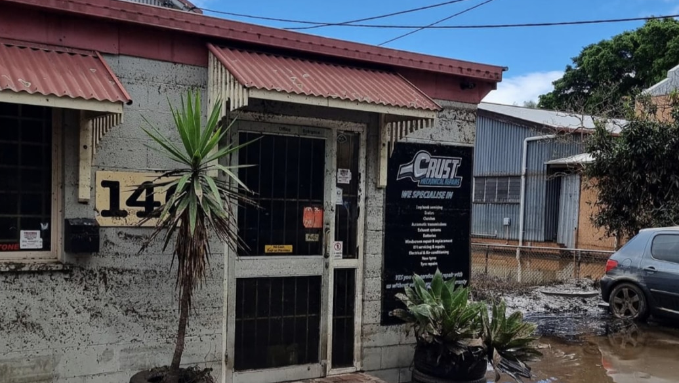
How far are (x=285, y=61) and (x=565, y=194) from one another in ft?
43.7

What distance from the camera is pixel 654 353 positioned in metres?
8.72

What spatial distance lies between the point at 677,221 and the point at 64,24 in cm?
1109

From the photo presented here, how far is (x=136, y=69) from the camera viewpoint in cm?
533

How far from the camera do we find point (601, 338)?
31.6 ft

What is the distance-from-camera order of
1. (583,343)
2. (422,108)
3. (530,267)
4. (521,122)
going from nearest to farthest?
(422,108) < (583,343) < (530,267) < (521,122)

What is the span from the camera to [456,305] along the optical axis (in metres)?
6.07

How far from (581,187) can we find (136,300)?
14.1 m

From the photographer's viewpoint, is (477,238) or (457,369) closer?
(457,369)

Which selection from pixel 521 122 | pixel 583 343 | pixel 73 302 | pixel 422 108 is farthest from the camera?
pixel 521 122

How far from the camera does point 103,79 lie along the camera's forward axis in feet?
15.9

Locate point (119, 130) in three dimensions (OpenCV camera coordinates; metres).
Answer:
(-1.78, -0.50, 5.22)

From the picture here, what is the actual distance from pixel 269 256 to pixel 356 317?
1.13 metres

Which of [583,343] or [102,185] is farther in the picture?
[583,343]

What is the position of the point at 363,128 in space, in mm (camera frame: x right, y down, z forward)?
(236, -625, 6443)

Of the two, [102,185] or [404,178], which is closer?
[102,185]

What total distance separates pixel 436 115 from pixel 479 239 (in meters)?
14.1

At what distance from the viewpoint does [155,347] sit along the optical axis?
5.39m

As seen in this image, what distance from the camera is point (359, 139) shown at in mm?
6440

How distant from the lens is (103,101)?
455 cm

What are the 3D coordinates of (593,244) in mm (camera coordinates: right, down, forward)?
(6511, 1373, 16507)

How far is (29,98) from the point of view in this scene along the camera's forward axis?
4321 millimetres

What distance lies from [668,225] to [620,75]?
2060 cm
